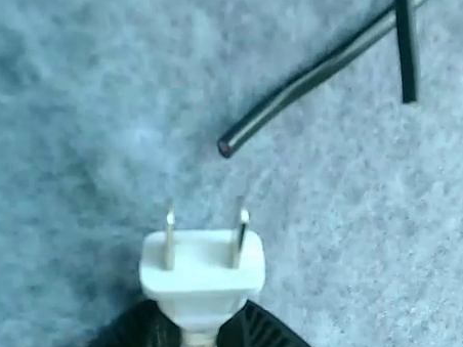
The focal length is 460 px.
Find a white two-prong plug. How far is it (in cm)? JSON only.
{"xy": [200, 273], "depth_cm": 9.9}
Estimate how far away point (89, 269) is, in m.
0.13
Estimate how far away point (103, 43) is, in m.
0.11
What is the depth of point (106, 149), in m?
0.12
